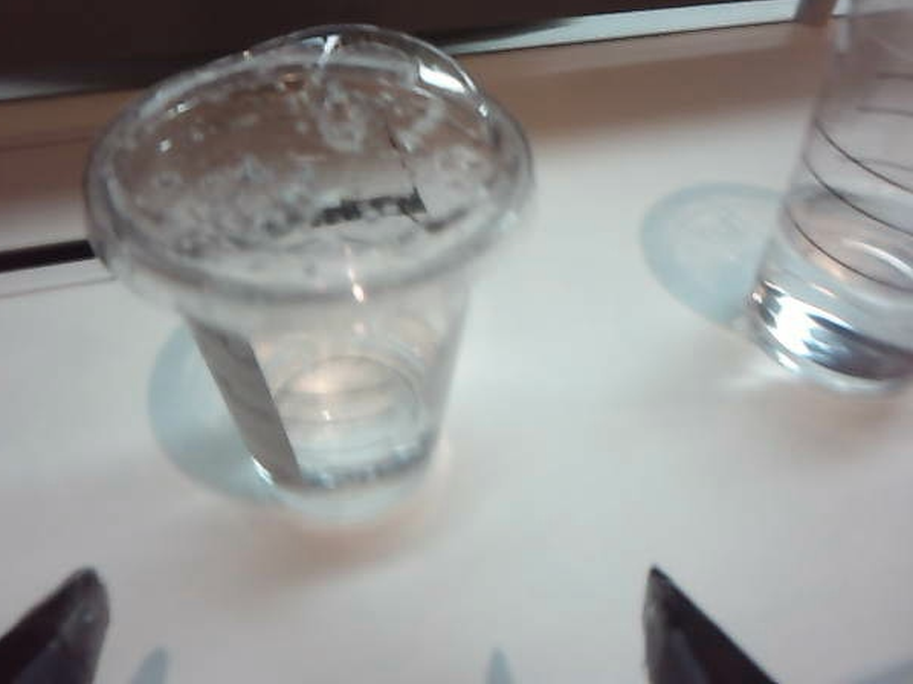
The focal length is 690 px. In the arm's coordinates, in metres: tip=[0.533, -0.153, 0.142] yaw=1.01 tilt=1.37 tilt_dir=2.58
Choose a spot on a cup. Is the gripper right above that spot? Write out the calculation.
Cup: pixel (310, 257)
Spot straight below the gripper: below the image
Gap right in the image ≈ -0.017 m
Gap up in the image ≈ 0.066 m
Image right, in the arm's axes = (cos(yaw), sin(yaw)) = (cos(1.01), sin(1.01)) = (0.532, 0.847)
Image up, in the arm's axes = (-sin(yaw), cos(yaw)) = (-0.847, 0.532)
Move = gap right × image right + gap up × image up = -0.017 × (0.532, 0.847) + 0.066 × (-0.847, 0.532) = (-0.065, 0.021) m
Goal = tip + move = (0.533, -0.153) + (-0.065, 0.021) = (0.468, -0.132) m
Length of the move = √((-0.065)² + 0.021²) = 0.068 m
Lined up (within 0.02 m)? 0.068 ≥ 0.02, so no
